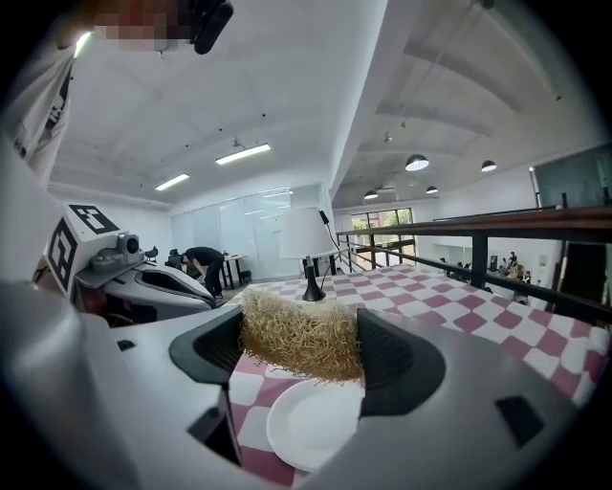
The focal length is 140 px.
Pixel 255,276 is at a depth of 3.95 meters.
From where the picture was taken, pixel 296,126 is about 2.85 meters away.
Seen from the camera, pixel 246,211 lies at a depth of 3.92 meters.
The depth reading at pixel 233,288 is 3.36 meters.
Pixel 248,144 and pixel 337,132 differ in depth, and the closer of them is pixel 337,132.
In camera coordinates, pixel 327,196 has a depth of 3.64 meters.
